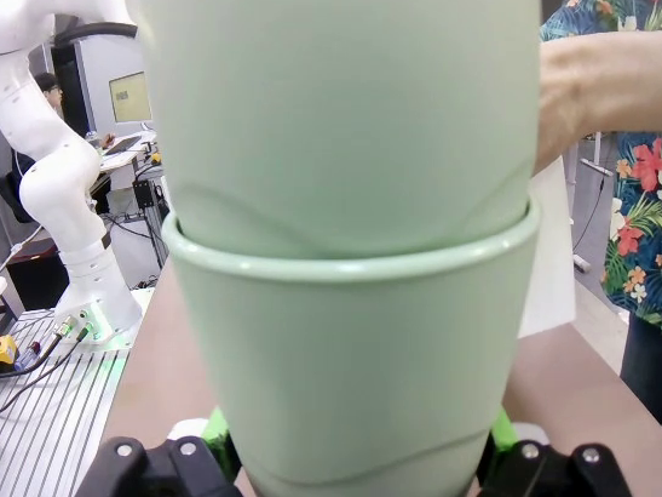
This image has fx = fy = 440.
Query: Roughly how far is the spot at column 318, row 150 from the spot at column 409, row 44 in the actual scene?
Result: 2.0 centimeters
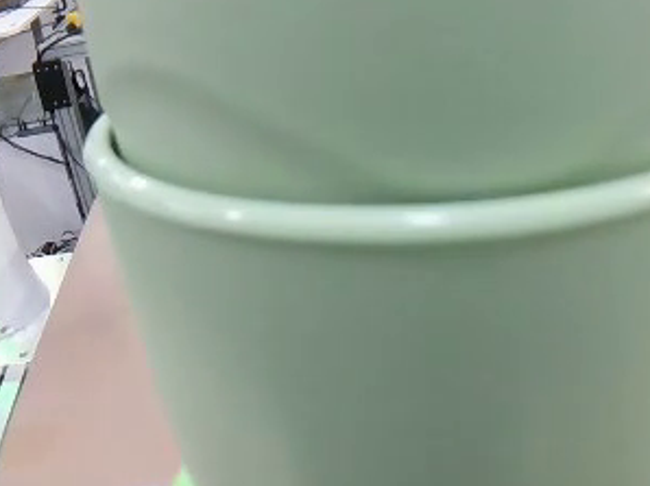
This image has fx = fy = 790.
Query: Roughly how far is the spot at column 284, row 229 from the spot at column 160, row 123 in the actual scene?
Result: 1.6 centimeters
